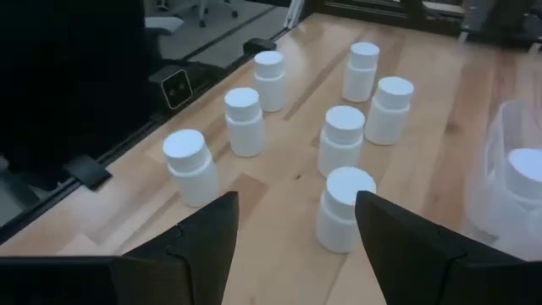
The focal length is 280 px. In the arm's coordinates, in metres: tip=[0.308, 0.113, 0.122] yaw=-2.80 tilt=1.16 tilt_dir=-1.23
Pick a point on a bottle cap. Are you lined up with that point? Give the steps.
Bottle cap: at (269, 58)
Where the gripper would land if lowered vertically: below the image
Offset right in the image ≈ -0.013 m
Offset up in the image ≈ 0.257 m
Image right, in the arm's axes = (cos(yaw), sin(yaw)) = (cos(-2.80), sin(-2.80)) = (-0.942, -0.335)
Image up, in the arm's axes = (-sin(yaw), cos(yaw)) = (0.335, -0.942)
Move = offset right × image right + offset up × image up = -0.013 × (-0.942, -0.335) + 0.257 × (0.335, -0.942) = (0.098, -0.238) m
New position = tip + move = (0.308, 0.113) + (0.098, -0.238) = (0.406, -0.125) m
Distance to move = √(0.098² + (-0.238)²) = 0.257 m
Lined up (within 0.02 m)? 0.257 ≥ 0.02, so no
